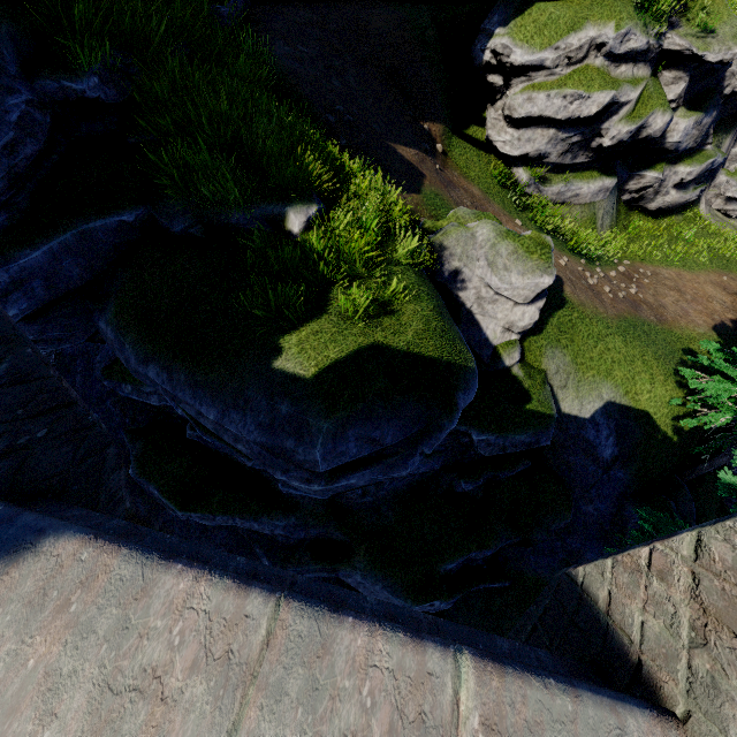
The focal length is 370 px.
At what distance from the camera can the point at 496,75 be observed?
13.2 m

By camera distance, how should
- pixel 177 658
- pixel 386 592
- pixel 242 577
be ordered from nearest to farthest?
pixel 177 658 < pixel 242 577 < pixel 386 592

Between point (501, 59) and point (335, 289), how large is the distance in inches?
482

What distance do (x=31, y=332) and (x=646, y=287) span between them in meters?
20.4

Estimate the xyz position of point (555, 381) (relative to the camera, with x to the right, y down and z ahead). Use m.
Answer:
(5.74, 0.41, 11.30)

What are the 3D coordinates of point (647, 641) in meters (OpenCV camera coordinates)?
(1.03, 1.01, 1.37)

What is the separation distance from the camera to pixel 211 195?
244 inches

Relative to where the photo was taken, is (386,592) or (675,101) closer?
(386,592)

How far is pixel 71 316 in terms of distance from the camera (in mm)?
6758

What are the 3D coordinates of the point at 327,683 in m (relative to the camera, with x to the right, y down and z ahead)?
(-0.12, 0.93, 1.09)

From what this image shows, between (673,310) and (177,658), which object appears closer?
(177,658)

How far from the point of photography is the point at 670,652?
1.27 m

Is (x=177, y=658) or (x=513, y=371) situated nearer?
(x=177, y=658)

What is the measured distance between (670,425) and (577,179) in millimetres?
10382

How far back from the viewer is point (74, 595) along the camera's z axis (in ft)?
3.73

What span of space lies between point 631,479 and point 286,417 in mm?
12450

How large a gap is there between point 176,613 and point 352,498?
345 inches

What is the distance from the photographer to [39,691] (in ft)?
3.29

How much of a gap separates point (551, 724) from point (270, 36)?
14.7 meters

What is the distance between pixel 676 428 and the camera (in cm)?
1224

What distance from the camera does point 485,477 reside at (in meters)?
10.7

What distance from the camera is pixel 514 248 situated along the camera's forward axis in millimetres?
8812

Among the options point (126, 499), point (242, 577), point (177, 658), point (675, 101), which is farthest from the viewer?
point (675, 101)
